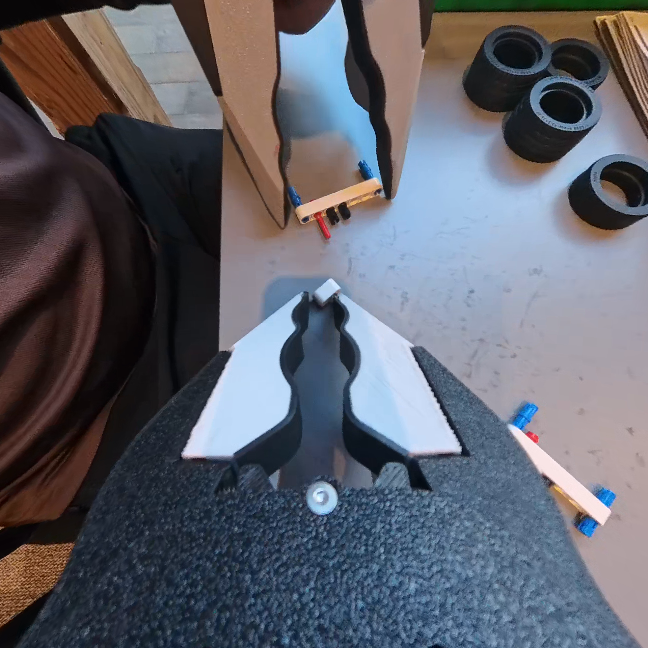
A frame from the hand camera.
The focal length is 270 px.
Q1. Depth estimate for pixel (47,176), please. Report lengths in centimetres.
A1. 18 centimetres

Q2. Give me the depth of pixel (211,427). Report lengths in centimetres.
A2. 7 centimetres

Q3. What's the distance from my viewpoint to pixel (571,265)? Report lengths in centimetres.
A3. 16 centimetres

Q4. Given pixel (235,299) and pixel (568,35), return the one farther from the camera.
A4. pixel (568,35)

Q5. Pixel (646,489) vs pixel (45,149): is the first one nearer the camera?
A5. yes

